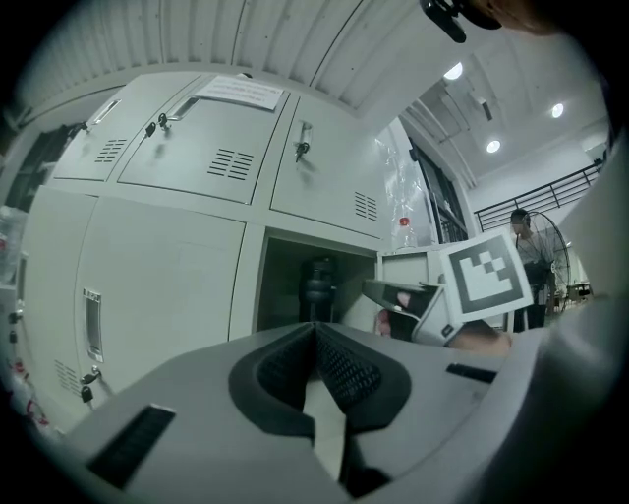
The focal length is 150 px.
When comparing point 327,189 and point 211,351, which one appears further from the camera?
point 327,189

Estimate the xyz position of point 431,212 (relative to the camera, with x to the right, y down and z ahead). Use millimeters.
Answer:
(1495, -496, 1571)

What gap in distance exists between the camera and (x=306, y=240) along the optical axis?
10.58 inches

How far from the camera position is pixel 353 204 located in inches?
12.62

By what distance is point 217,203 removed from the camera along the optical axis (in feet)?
0.665

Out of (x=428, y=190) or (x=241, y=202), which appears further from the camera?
(x=428, y=190)

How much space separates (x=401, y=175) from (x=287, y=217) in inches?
26.74

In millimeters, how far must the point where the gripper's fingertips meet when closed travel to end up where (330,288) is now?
229

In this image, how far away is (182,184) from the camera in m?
0.181

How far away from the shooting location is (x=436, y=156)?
10.034 ft

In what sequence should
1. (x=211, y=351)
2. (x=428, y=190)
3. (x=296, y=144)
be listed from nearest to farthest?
(x=211, y=351) < (x=296, y=144) < (x=428, y=190)

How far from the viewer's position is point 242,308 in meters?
0.191

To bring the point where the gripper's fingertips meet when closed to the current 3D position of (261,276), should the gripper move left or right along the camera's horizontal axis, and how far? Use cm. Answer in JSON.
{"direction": "left", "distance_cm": 9.1}

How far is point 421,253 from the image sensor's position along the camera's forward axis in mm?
265

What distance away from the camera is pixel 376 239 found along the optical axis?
33.0 centimetres

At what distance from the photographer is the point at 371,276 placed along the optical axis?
363mm

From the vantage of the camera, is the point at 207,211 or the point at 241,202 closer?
the point at 207,211

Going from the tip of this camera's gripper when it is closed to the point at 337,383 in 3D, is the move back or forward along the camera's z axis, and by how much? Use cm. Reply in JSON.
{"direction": "back", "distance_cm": 3.4}

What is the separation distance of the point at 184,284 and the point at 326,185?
0.308m

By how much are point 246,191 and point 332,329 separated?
0.237m

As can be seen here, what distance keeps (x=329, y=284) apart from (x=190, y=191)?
32.4 cm

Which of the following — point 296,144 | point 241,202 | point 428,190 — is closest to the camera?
point 241,202

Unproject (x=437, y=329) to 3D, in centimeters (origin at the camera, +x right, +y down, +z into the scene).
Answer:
(11.0, 7.0, 10.1)

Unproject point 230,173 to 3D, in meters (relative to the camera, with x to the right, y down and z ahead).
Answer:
(-0.144, -0.133, 0.219)

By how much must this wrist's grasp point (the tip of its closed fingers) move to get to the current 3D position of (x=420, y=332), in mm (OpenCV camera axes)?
(91, 22, 1)

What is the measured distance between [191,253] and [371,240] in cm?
33.9

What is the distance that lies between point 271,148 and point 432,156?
5063 mm
